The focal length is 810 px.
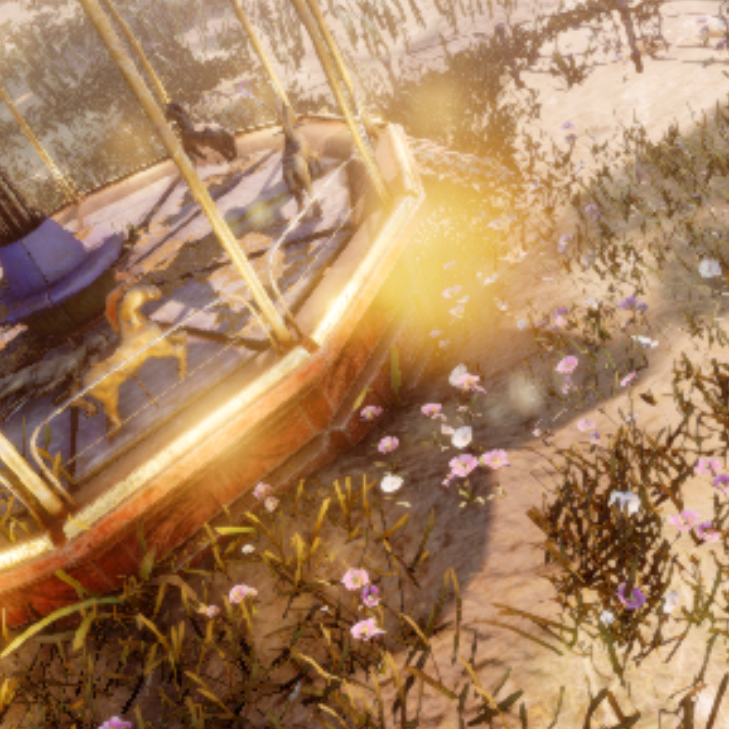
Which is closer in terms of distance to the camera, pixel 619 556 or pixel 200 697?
pixel 619 556

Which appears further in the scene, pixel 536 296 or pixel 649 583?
pixel 536 296

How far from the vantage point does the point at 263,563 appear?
238 inches

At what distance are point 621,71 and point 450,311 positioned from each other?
5.28 metres

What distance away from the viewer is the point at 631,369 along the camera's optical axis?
6608 mm

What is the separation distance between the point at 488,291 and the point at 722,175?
2644 millimetres

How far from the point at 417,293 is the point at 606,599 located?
3.99 metres

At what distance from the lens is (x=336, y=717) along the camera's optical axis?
15.3 ft

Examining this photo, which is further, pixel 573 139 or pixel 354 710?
pixel 573 139

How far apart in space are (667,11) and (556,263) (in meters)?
6.19

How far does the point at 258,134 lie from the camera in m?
10.8

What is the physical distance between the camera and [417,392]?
7.56 m

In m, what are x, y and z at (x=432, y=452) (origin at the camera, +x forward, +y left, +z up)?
(6.45, -0.54, -0.66)

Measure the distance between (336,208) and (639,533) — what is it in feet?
14.3

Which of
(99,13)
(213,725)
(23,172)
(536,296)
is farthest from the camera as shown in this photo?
(23,172)

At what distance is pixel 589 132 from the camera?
1011cm

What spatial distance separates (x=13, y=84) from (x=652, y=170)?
69.7 feet

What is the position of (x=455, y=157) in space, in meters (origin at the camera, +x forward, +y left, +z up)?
(10.00, -1.16, 2.66)

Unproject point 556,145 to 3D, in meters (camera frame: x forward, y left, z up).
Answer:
(10.19, -2.49, 2.87)

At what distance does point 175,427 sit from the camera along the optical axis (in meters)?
5.81

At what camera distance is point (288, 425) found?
6.36 m

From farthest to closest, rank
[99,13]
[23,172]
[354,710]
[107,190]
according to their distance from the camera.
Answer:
[23,172] > [107,190] > [99,13] > [354,710]

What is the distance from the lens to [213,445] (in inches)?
219
